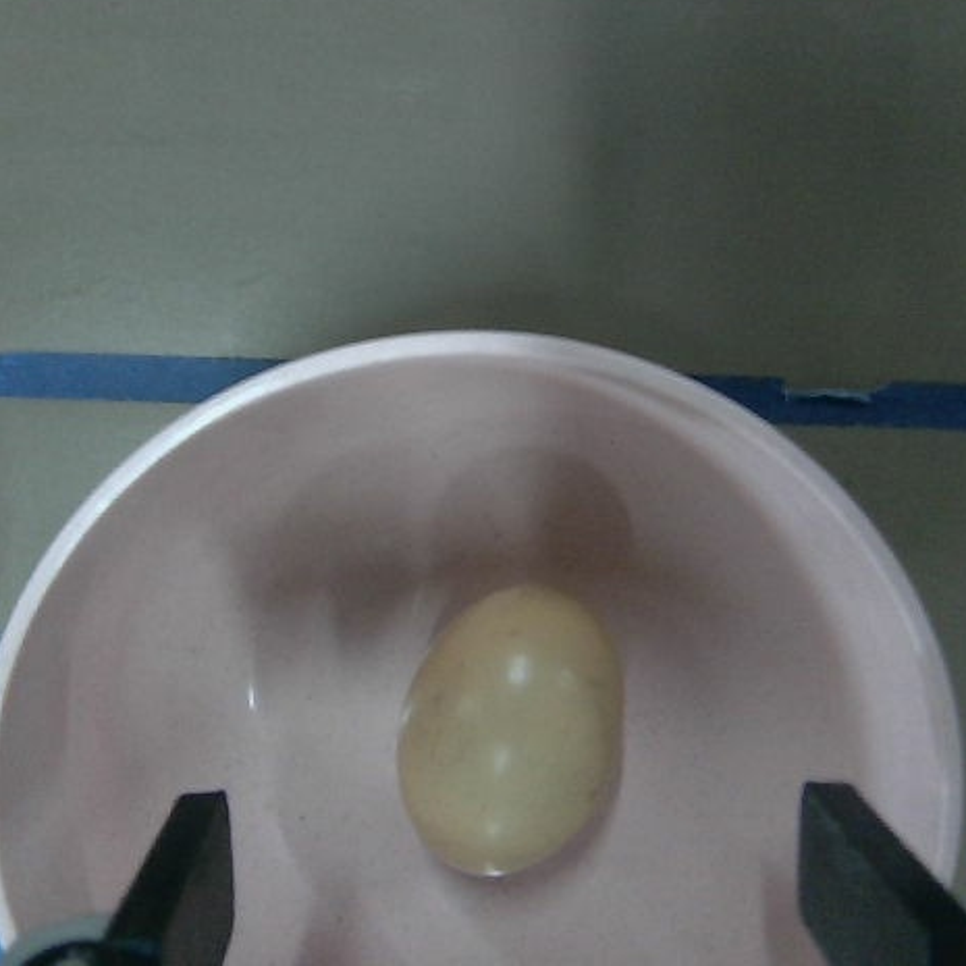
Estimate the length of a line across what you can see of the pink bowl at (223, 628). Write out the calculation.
Actual size ≈ 13.9 cm
Opposite edges: (1, 649), (935, 649)
Size in pixels = 935 − 1 = 934 px
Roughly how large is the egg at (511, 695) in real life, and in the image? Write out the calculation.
Actual size ≈ 5.5 cm
Opposite edges: (503, 874), (517, 586)
Size in pixels = √((517 − 503)² + (874 − 586)²) = 288 px
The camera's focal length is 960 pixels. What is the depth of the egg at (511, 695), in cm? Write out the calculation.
Distance = focal length × actual size ÷ size in pixels = 960 × 5.5 ÷ 288 = 18.3 cm
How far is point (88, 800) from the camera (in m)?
0.17
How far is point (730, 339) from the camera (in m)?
0.20
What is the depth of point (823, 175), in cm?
19.8
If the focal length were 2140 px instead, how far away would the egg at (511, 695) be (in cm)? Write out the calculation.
Distance = focal length × actual size ÷ size in pixels = 2140 × 5.5 ÷ 288 = 40.9 cm
